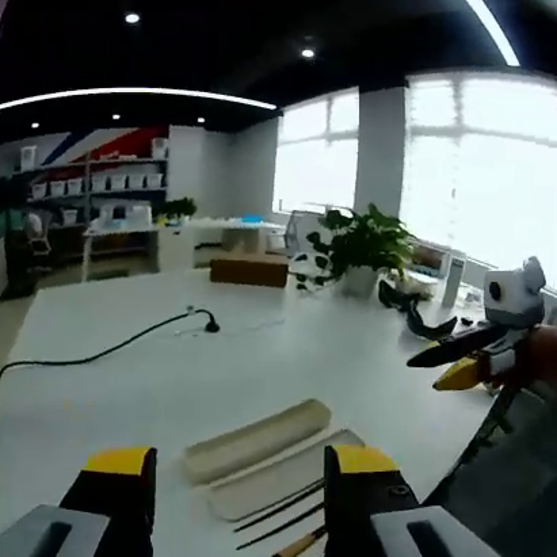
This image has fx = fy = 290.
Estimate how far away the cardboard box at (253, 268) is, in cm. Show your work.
Physical size ≈ 30.0 cm
Opposite edges: (210, 265), (287, 272)
Size in pixels = √((287 − 210)² + (272 − 265)²) = 77 px
Depth = focal length × physical size / size in pixels = 290 × 30.0 / 77 = 113.0 cm
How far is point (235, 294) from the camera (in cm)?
100.7
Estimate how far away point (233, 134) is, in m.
5.514
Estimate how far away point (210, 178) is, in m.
5.712
